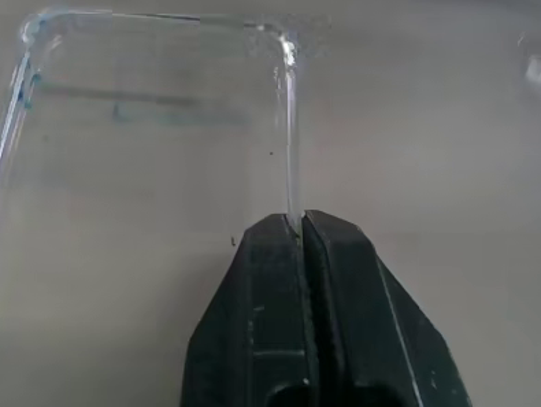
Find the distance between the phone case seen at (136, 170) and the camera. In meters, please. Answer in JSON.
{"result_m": 0.118}
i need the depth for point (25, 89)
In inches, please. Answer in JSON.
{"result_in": 4.9}
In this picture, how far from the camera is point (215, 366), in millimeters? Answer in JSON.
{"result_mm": 61}
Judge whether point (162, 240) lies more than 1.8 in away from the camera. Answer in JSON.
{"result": true}
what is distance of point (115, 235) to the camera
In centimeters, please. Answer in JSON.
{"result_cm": 10.8}
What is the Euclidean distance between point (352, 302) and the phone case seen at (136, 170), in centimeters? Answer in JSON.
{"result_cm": 6.7}
